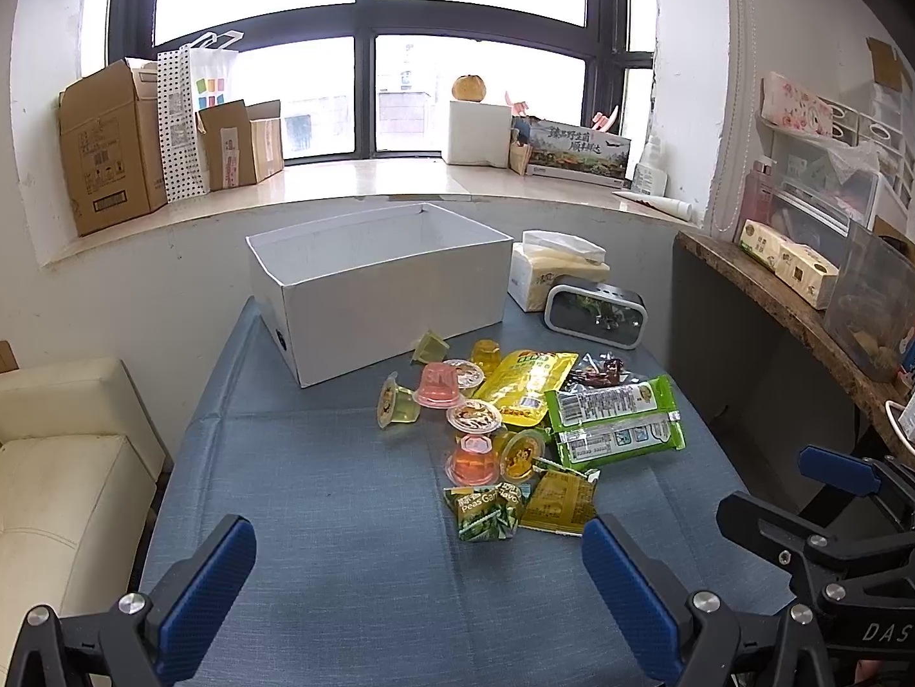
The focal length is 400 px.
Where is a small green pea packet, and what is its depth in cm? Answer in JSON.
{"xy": [484, 512], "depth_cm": 27.3}
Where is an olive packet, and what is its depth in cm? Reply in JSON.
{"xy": [560, 503], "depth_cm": 28.6}
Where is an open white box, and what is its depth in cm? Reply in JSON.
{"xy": [391, 295], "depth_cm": 40.3}
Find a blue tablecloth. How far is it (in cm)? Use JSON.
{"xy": [333, 537], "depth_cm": 28.3}
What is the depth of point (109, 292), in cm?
58.9
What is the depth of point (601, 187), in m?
0.83
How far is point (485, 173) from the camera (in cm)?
79.8
